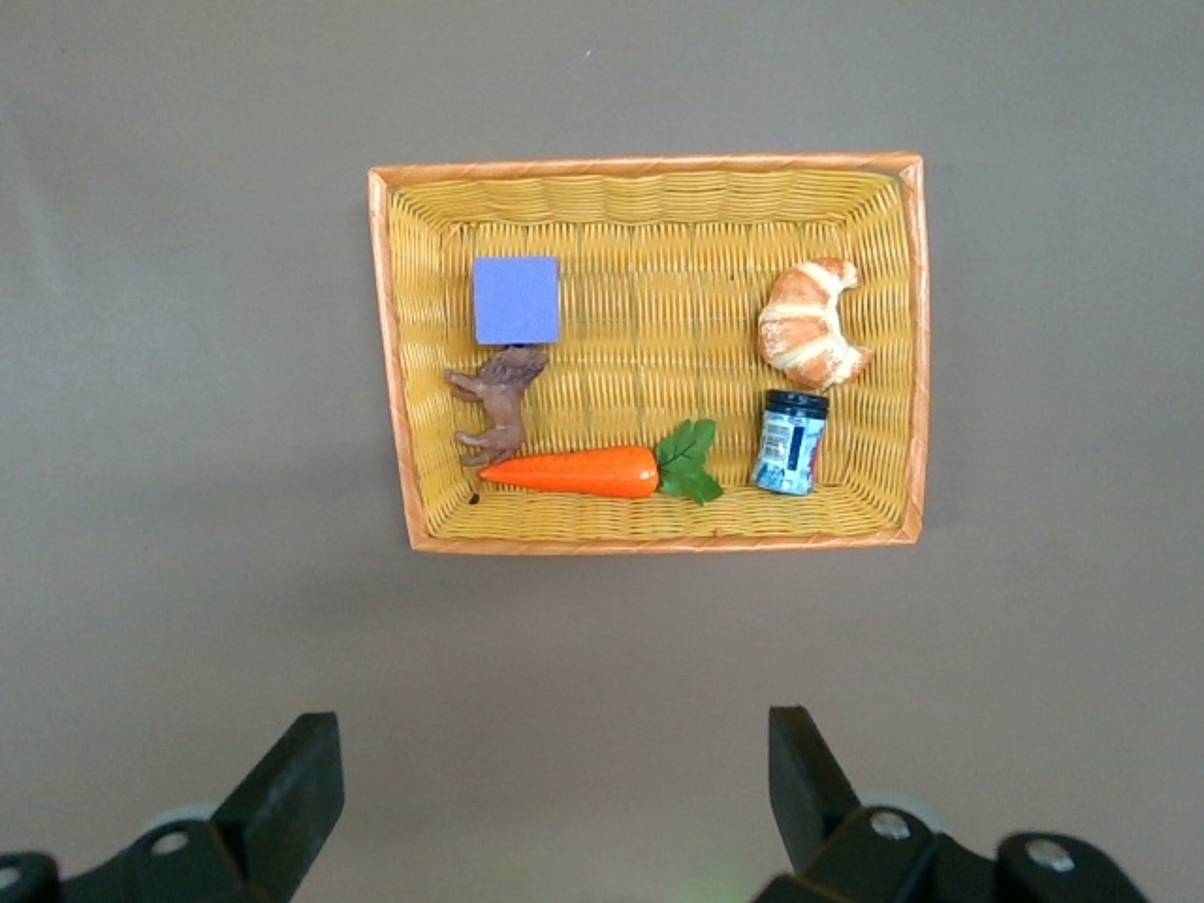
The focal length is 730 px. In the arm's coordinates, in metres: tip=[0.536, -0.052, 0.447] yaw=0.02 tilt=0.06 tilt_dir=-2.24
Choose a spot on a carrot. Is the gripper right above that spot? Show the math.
Carrot: pixel (621, 471)
Going straight down, the gripper lands at: (608, 439)
Gap right in the picture ≈ 0.012 m
Gap up in the picture ≈ -0.022 m
Picture right, in the arm's axes = (cos(yaw), sin(yaw)) = (cos(0.02), sin(0.02)) = (1.000, 0.020)
Picture up, in the arm's axes = (-sin(yaw), cos(yaw)) = (-0.020, 1.000)
Move = gap right × picture right + gap up × picture up = 0.012 × (1.000, 0.020) + (-0.022) × (-0.020, 1.000) = (0.012, -0.022) m
New position = tip + move = (0.536, -0.052) + (0.012, -0.022) = (0.548, -0.074) m
Distance to move = √(0.012² + (-0.022)²) = 0.025 m
Lined up (within 0.02 m)? 0.025 ≥ 0.02, so no
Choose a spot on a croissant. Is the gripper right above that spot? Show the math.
Croissant: pixel (800, 343)
Going straight down, the gripper lands at: (608, 439)
Gap right in the picture ≈ 0.148 m
Gap up in the picture ≈ 0.076 m
Picture right, in the arm's axes = (cos(yaw), sin(yaw)) = (cos(0.02), sin(0.02)) = (1.000, 0.020)
Picture up, in the arm's axes = (-sin(yaw), cos(yaw)) = (-0.020, 1.000)
Move = gap right × picture right + gap up × picture up = 0.148 × (1.000, 0.020) + 0.076 × (-0.020, 1.000) = (0.146, 0.079) m
New position = tip + move = (0.536, -0.052) + (0.146, 0.079) = (0.682, 0.027) m
Distance to move = √(0.146² + 0.079²) = 0.166 m
Lined up (within 0.02 m)? 0.166 ≥ 0.02, so no
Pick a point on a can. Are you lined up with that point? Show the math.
Can: pixel (796, 414)
Going straight down, the gripper lands at: (608, 439)
Gap right in the picture ≈ 0.146 m
Gap up in the picture ≈ 0.022 m
Picture right, in the arm's axes = (cos(yaw), sin(yaw)) = (cos(0.02), sin(0.02)) = (1.000, 0.020)
Picture up, in the arm's axes = (-sin(yaw), cos(yaw)) = (-0.020, 1.000)
Move = gap right × picture right + gap up × picture up = 0.146 × (1.000, 0.020) + 0.022 × (-0.020, 1.000) = (0.146, 0.025) m
New position = tip + move = (0.536, -0.052) + (0.146, 0.025) = (0.682, -0.027) m
Distance to move = √(0.146² + 0.025²) = 0.148 m
Lined up (within 0.02 m)? 0.148 ≥ 0.02, so no
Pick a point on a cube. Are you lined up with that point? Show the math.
Cube: pixel (516, 290)
Going straight down, the gripper lands at: (608, 439)
Gap right in the picture ≈ -0.064 m
Gap up in the picture ≈ 0.118 m
Picture right, in the arm's axes = (cos(yaw), sin(yaw)) = (cos(0.02), sin(0.02)) = (1.000, 0.020)
Picture up, in the arm's axes = (-sin(yaw), cos(yaw)) = (-0.020, 1.000)
Move = gap right × picture right + gap up × picture up = -0.064 × (1.000, 0.020) + 0.118 × (-0.020, 1.000) = (-0.066, 0.117) m
New position = tip + move = (0.536, -0.052) + (-0.066, 0.117) = (0.470, 0.065) m
Distance to move = √((-0.066)² + 0.117²) = 0.134 m
Lined up (within 0.02 m)? 0.134 ≥ 0.02, so no
